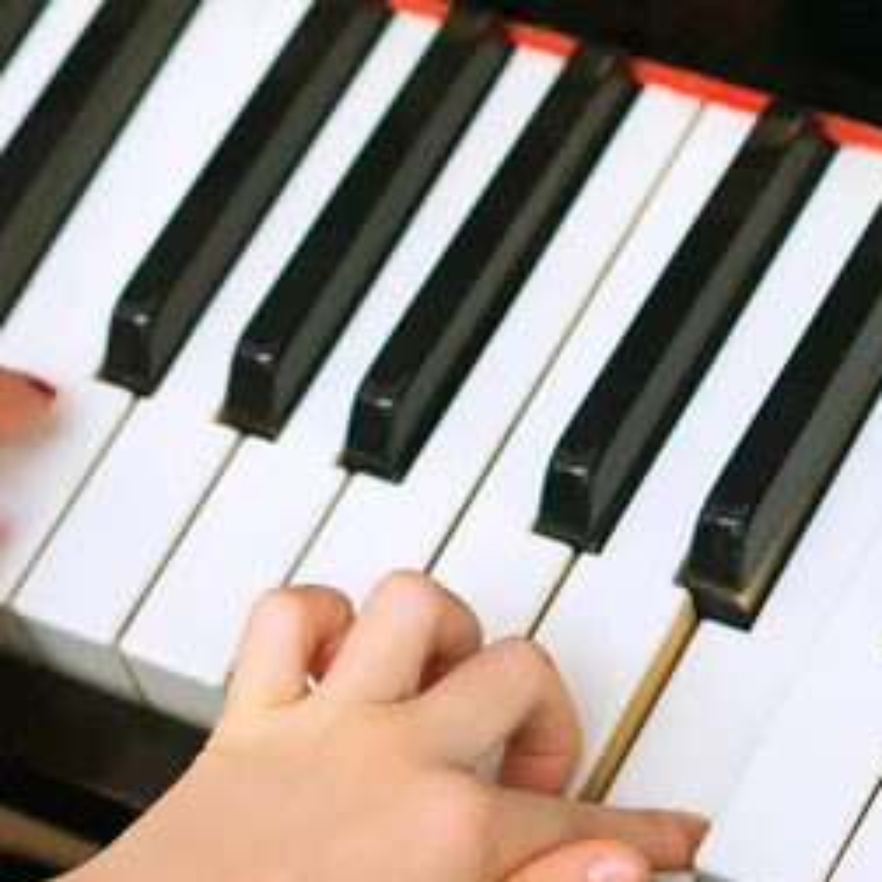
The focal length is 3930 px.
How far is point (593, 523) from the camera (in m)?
0.707
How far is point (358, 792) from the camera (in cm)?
65.8
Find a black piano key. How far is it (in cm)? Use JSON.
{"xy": [813, 414], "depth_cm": 69.9}
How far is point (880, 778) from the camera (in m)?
0.672
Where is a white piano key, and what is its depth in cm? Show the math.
Position in the image: (313, 442)
Edge pixels: (145, 694), (544, 57)
Span in pixels = √((544 − 145)² + (694 − 57)²) = 752 px
Physical span ≈ 13.9 cm
Distance from the camera = focal length × physical span / span in pixels = 3930 × 13.9 / 752 = 72.6 cm
